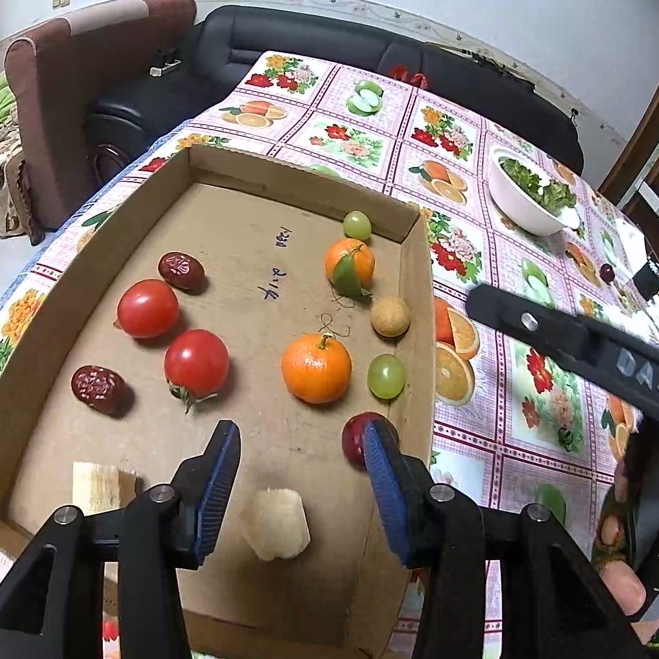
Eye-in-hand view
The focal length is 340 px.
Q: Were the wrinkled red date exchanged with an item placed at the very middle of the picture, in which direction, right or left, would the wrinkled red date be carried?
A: Right.
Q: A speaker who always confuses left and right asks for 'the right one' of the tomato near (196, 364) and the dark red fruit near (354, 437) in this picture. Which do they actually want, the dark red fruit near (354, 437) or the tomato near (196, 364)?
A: The tomato.
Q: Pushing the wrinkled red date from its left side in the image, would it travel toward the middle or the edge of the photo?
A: The middle.
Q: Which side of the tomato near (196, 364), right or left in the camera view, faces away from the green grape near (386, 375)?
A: Left.
